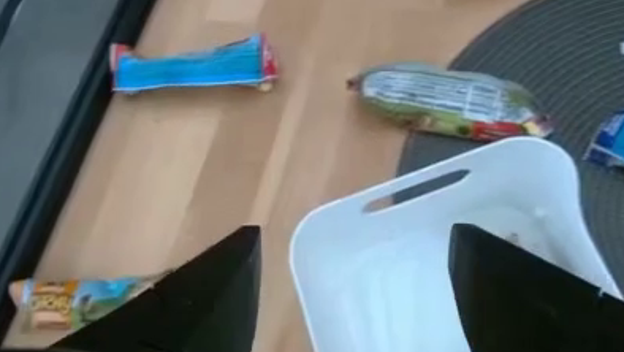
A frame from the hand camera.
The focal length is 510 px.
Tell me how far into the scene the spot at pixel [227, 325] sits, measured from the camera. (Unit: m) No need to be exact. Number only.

0.08

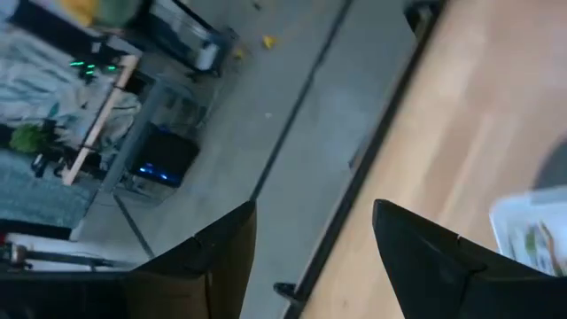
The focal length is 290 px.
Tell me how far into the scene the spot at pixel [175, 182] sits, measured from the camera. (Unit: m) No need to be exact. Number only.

2.90

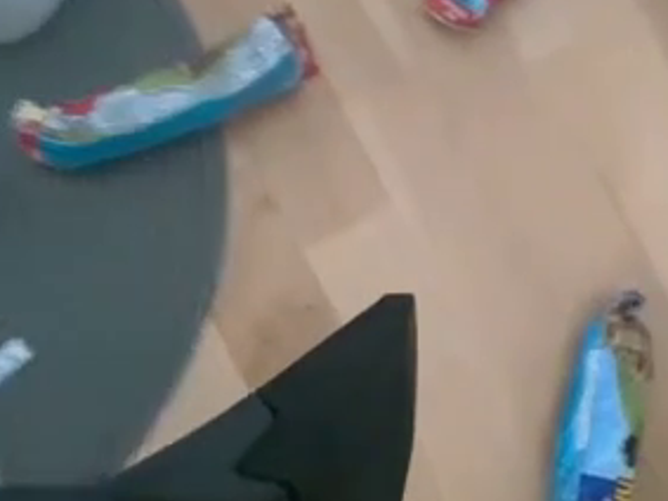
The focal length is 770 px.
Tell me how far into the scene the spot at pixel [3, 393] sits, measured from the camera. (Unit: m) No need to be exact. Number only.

0.35

